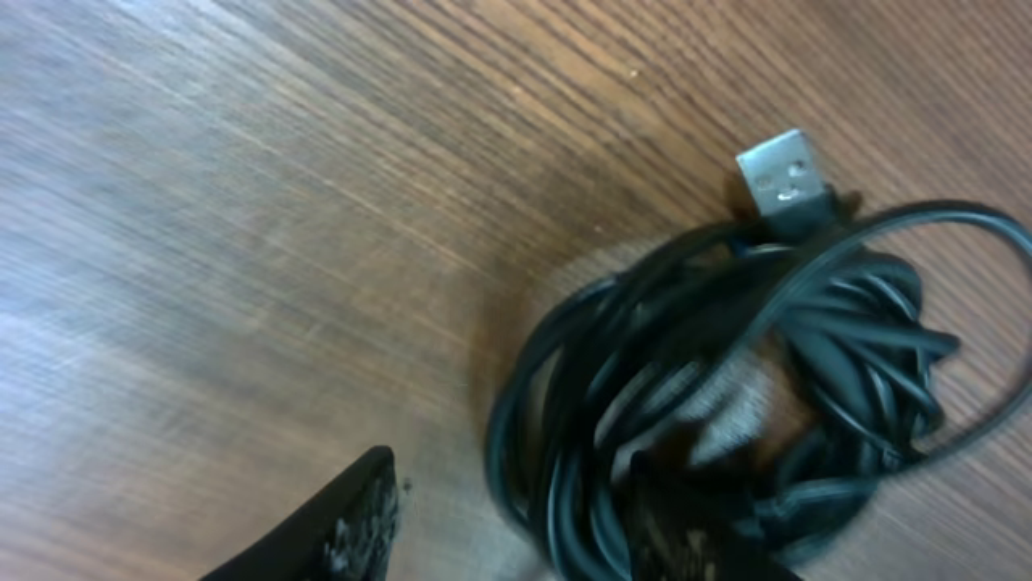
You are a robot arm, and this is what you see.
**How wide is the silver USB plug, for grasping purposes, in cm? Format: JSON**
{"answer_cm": 1.7}

